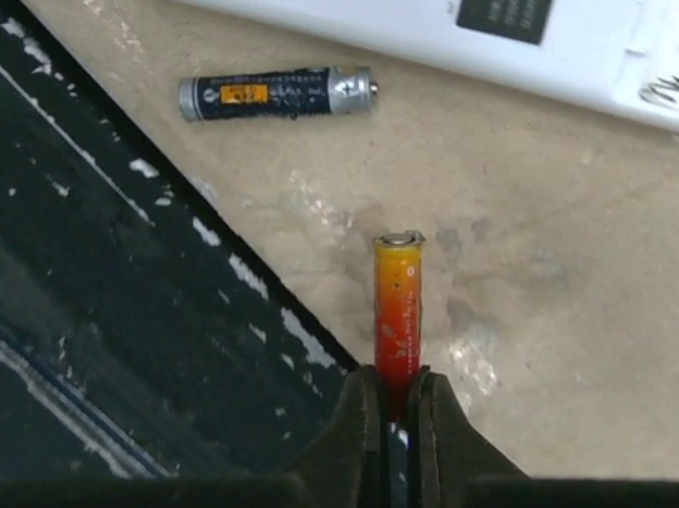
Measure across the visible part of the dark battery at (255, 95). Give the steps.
True size ≈ 4.3 cm
Opposite edges: (180, 101), (377, 87)
Apparent size = √((377 − 180)² + (101 − 87)²) = 197 px
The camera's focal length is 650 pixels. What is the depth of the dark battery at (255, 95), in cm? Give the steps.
Depth = focal length × true size / apparent size = 650 × 4.3 / 197 = 14.2 cm
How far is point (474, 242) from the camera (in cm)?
15.8
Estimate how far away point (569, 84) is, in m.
0.128
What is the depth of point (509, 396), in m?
0.172
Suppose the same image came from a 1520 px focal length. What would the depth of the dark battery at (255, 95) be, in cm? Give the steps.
Depth = focal length × true size / apparent size = 1520 × 4.3 / 197 = 33.2 cm
